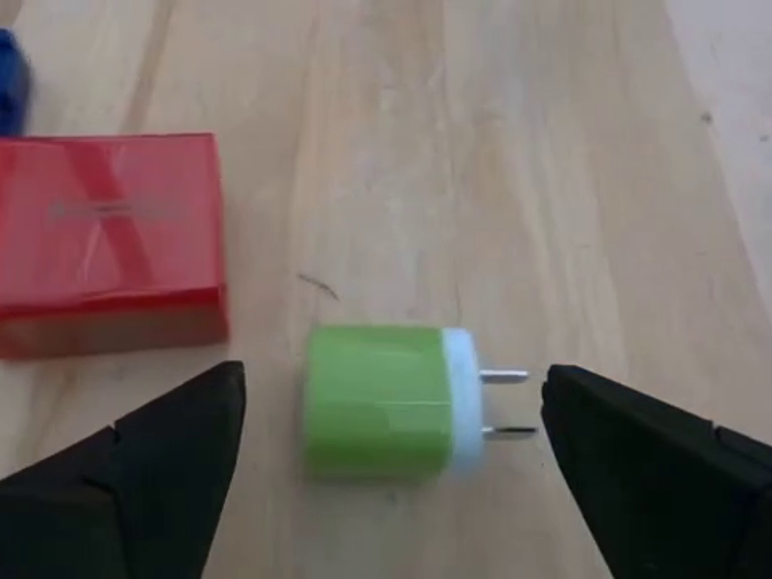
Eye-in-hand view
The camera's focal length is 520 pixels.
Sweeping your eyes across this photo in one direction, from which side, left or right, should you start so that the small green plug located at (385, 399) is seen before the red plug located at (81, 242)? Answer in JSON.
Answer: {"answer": "right"}
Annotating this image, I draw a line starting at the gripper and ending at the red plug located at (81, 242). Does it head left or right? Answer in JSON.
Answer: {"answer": "left"}
